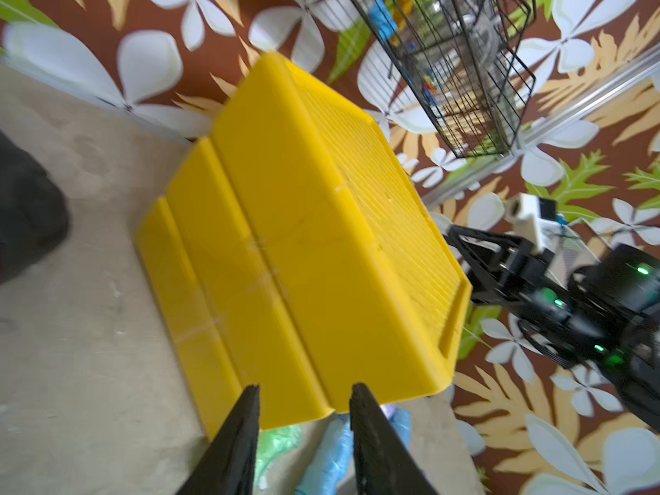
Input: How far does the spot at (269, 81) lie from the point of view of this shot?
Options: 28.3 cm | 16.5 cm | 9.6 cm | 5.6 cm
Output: 16.5 cm
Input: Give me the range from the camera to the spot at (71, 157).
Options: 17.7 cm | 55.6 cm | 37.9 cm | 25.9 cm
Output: 25.9 cm
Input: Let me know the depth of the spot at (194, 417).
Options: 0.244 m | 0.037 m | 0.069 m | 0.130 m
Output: 0.244 m
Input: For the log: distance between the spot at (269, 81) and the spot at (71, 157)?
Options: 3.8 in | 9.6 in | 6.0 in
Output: 9.6 in
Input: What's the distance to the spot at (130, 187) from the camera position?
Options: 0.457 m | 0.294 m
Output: 0.294 m
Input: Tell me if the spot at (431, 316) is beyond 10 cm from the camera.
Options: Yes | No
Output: Yes
